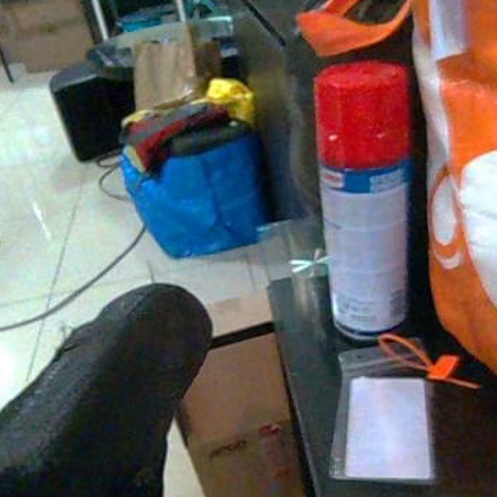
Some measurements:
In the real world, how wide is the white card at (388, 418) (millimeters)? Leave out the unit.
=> 53
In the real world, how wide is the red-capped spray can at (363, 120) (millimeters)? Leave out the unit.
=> 58
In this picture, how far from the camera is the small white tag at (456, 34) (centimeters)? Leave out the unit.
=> 26.4
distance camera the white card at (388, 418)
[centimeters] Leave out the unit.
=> 37.0
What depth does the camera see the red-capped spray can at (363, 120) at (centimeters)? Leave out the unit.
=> 34.0
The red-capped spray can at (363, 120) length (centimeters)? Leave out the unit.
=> 19.6
